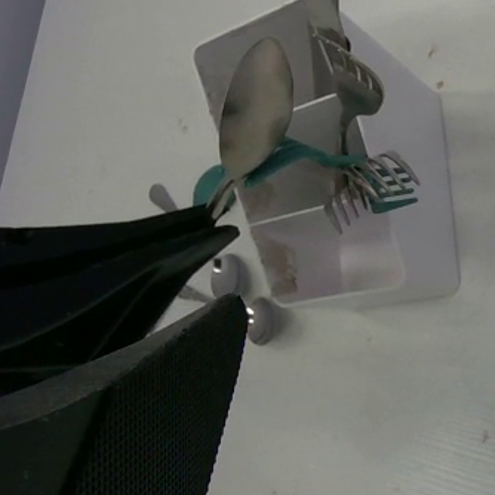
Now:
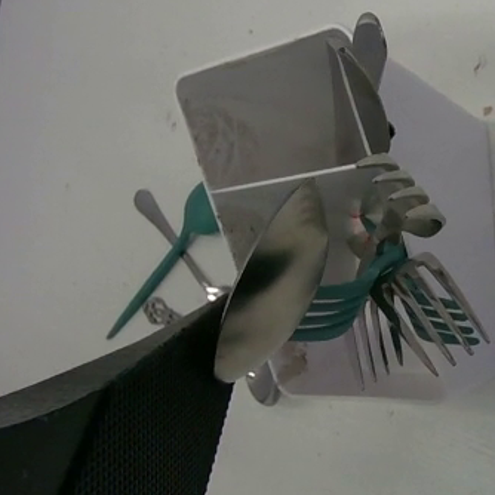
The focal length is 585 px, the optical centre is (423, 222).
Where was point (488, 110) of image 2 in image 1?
[440, 84]
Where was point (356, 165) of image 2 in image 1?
[329, 96]
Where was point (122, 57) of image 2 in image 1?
[141, 77]
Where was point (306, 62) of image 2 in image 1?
[291, 27]
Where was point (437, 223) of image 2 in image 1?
[379, 100]
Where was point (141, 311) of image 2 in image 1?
hidden
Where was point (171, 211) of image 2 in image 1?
[182, 198]
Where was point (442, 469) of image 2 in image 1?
[412, 378]
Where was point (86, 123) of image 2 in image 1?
[109, 135]
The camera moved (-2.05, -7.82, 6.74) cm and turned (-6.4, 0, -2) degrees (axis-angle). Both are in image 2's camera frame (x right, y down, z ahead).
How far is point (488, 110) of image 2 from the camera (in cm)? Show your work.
Match in image 1: (440, 84)
Lens distortion: small
Without the rotation = (440, 84) rotated by (6.4, 0, 2) degrees = (447, 14)
Disparity in y = 14 - 110 = -96 px
Pixels from centre = 14 - 222 = -208 px
Depth = (focal length * move down - pixels from centre * move ahead) / disparity = (585 * (-7.82) - (-208) * 6.74) / (-96) = (-4574.7 - (-1401.92)) / (-96) = -3172.78 / (-96) = 33.0 cm
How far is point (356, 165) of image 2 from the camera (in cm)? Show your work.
Match in image 1: (329, 96)
Lens distortion: small
Without the rotation = (329, 96) rotated by (6.4, 0, 2) degrees = (332, 22)
Disparity in y = 22 - 165 = -143 px
Pixels from centre = 22 - 222 = -200 px
Depth = (focal length * move down - pixels from centre * move ahead) / disparity = (585 * (-7.82) - (-200) * 6.74) / (-143) = (-4574.7 - (-1348)) / (-143) = -3226.7 / (-143) = 22.6 cm
